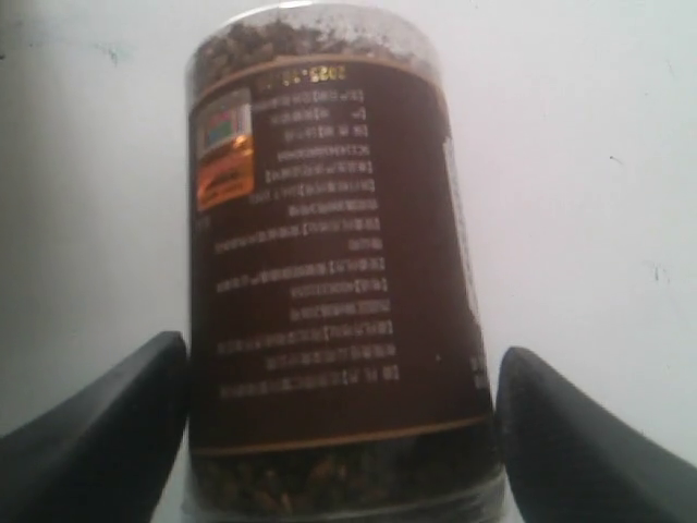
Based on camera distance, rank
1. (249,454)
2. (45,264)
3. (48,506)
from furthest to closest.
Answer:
(45,264) → (249,454) → (48,506)

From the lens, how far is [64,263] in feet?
0.499

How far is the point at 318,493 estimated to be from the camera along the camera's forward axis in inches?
3.59

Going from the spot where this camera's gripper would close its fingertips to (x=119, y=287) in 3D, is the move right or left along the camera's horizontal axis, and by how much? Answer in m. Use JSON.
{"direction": "left", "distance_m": 0.064}

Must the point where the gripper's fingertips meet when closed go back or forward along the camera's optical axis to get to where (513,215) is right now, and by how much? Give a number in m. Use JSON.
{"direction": "forward", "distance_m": 0.057}

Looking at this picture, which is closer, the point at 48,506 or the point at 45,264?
the point at 48,506

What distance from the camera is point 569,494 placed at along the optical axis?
0.087 m

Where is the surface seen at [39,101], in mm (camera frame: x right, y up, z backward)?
(-93, 41, -164)

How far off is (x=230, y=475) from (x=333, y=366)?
0.028m

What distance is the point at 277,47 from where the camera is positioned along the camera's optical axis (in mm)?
113

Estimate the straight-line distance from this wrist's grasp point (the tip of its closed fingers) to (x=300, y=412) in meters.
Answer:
0.027

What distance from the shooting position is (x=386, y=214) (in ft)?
0.346

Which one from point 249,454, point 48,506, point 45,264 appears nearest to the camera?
point 48,506

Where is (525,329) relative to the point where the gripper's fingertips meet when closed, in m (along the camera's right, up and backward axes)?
(0.056, 0.003, -0.048)

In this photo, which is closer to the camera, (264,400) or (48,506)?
(48,506)

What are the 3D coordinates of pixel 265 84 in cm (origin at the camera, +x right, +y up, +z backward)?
(-1.7, 3.1, -11.1)

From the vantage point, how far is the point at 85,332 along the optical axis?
0.147m

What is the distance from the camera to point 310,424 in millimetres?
93

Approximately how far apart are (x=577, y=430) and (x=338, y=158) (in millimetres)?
63

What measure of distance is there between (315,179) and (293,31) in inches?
1.34

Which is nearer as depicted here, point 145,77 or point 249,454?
point 249,454

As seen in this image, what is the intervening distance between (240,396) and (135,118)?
0.107m

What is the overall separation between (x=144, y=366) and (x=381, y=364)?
0.043m

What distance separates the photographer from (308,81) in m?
0.110

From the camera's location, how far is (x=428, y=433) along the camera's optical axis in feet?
0.315

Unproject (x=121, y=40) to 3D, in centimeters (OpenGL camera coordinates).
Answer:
(-7.3, 6.4, -17.6)
